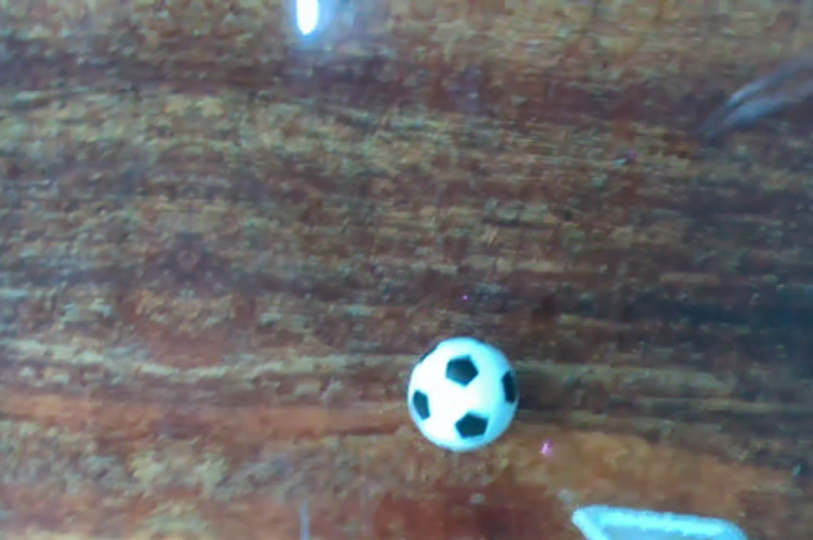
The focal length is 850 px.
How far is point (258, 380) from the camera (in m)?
0.296
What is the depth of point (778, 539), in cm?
30.1
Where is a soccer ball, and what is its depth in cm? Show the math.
Location: (464, 395)
Opposite edges: (423, 434), (502, 355)
Size in pixels = √((502 − 423)² + (434 − 355)²) = 112 px
Actual size ≈ 3.6 cm
Distance from the camera = focal length × actual size / size in pixels = 850 × 3.6 / 112 = 27.3 cm
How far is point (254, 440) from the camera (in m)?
0.297
